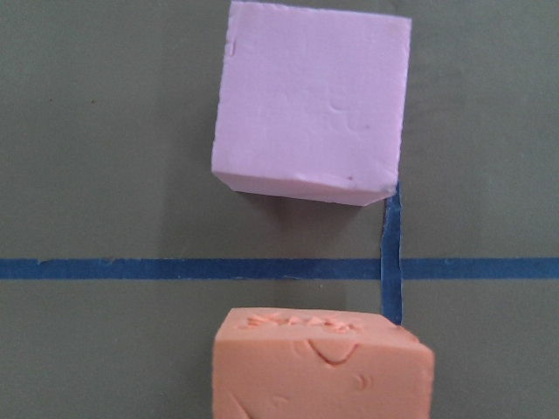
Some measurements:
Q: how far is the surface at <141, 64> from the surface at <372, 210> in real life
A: roughly 13.0cm
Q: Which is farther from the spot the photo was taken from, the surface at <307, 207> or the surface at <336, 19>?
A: The surface at <307, 207> sits farther back.
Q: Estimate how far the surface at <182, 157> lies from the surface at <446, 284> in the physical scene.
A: ~13.6cm
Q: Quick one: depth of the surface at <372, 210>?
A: Depth: 18.9cm.
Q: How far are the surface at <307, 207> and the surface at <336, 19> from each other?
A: Looks like 8.4cm.
